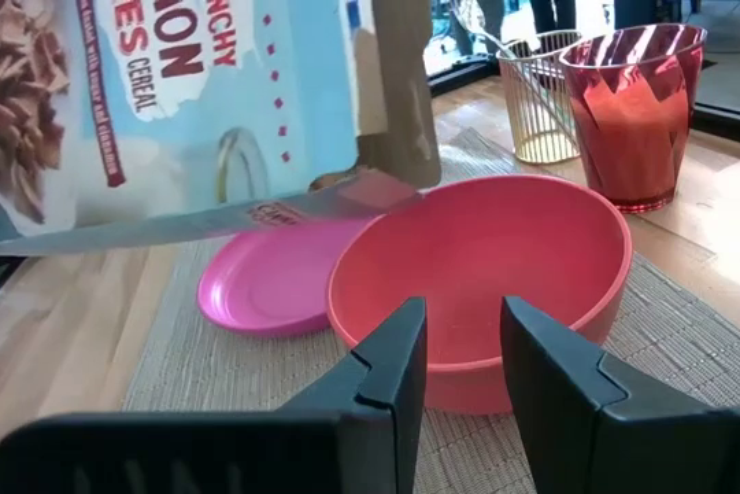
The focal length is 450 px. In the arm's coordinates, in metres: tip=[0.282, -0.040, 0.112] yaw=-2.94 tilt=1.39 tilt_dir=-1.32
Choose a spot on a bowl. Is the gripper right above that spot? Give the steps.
Bowl: pixel (481, 283)
Where the gripper would land: below the image
Error right in the image ~ -0.005 m
Error up in the image ~ 0.154 m
Image right, in the arm's axes = (cos(yaw), sin(yaw)) = (cos(-2.94), sin(-2.94)) = (-0.980, -0.200)
Image up, in the arm's axes = (-sin(yaw), cos(yaw)) = (0.200, -0.980)
Move = error right * image right + error up * image up = -0.005 * (-0.980, -0.200) + 0.154 * (0.200, -0.980) = (0.036, -0.150) m
Goal = tip + move = (0.282, -0.040) + (0.036, -0.150) = (0.318, -0.190) m
Length of the move = sqrt(0.036**2 + (-0.150)**2) = 0.154 m
Lined up (within 0.02 m)? 0.154 >= 0.02, so no
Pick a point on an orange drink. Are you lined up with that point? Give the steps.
Orange drink: pixel (631, 110)
Where the gripper would land: below the image
Error right in the image ~ 0.114 m
Error up in the image ~ 0.206 m
Image right, in the arm's axes = (cos(yaw), sin(yaw)) = (cos(-2.94), sin(-2.94)) = (-0.980, -0.200)
Image up, in the arm's axes = (-sin(yaw), cos(yaw)) = (0.200, -0.980)
Move = error right * image right + error up * image up = 0.114 * (-0.980, -0.200) + 0.206 * (0.200, -0.980) = (-0.071, -0.225) m
Goal = tip + move = (0.282, -0.040) + (-0.071, -0.225) = (0.211, -0.265) m
Length of the move = sqrt((-0.071)**2 + (-0.225)**2) = 0.236 m
Lined up (within 0.02 m)? 0.236 >= 0.02, so no
